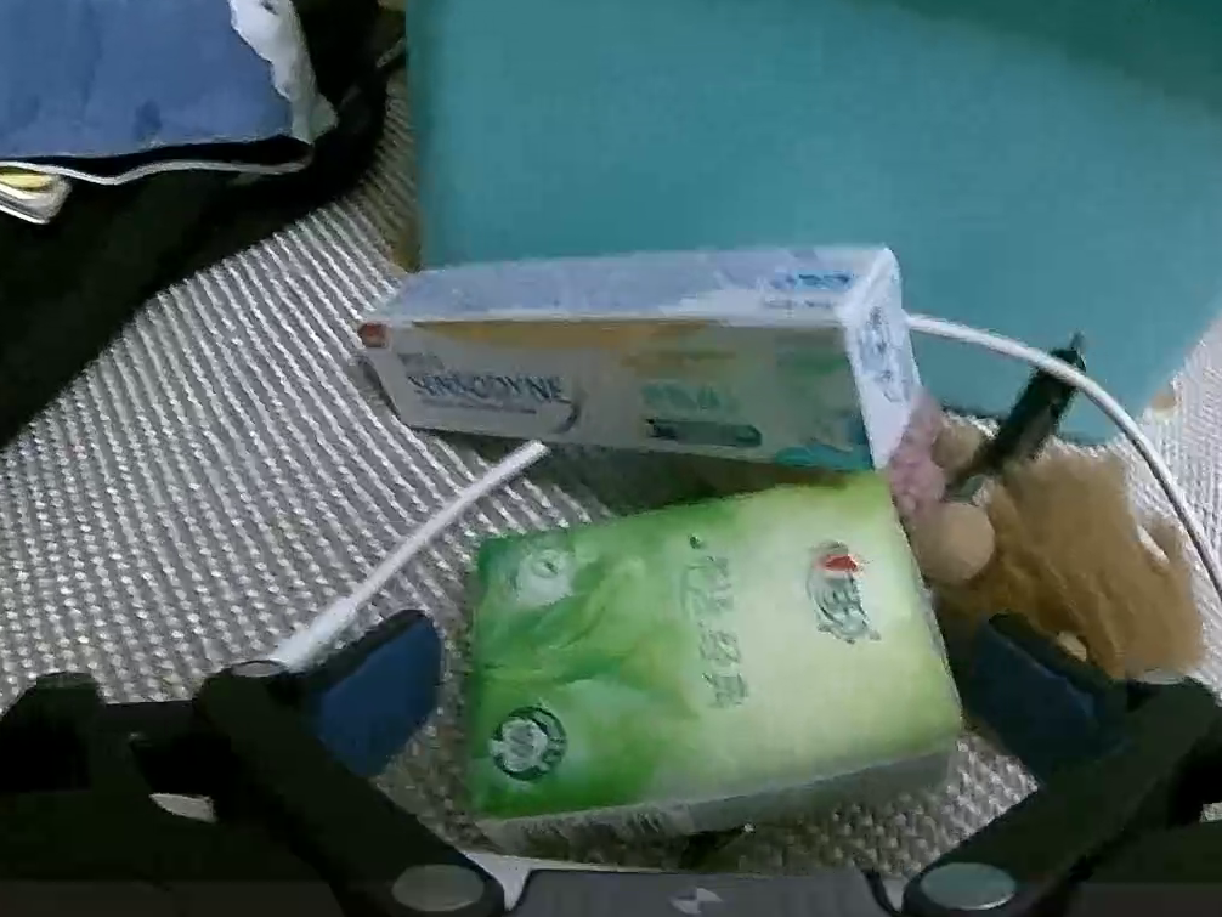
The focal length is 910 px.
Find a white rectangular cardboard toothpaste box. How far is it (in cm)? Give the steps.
Pixel: (639, 366)
Endpoints: (636, 253), (642, 451)
Span in pixels = sqrt((642 - 636)^2 + (451 - 253)^2) = 198 px
Real span: about 3.7 cm
Distance = focal length * real span / span in pixels = 910 * 3.7 / 198 = 17.0 cm
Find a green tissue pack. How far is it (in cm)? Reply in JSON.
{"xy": [703, 658], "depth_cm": 13.1}
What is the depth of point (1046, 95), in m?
0.172
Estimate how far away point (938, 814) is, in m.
0.155
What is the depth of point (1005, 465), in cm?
17.0
